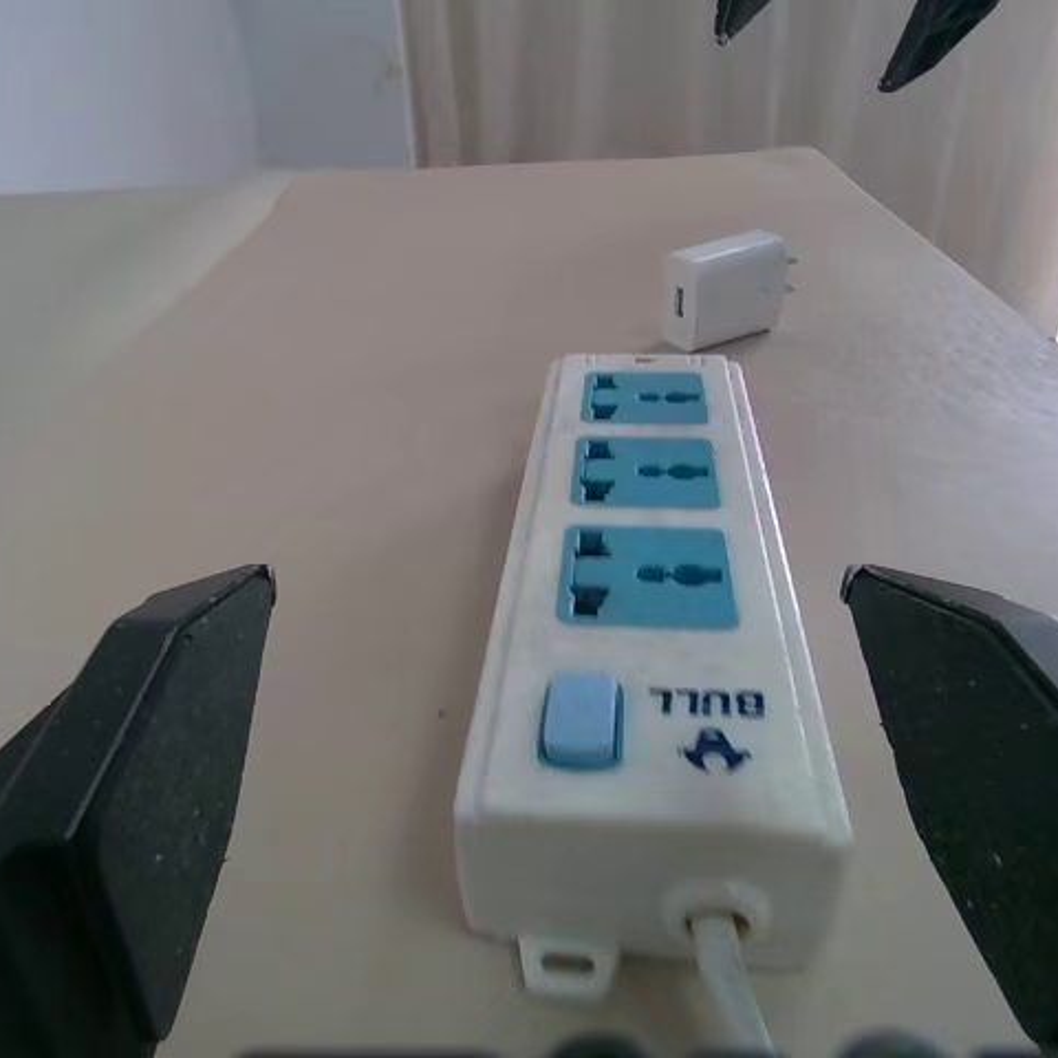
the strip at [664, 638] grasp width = 54 millimetres
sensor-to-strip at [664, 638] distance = 147 millimetres
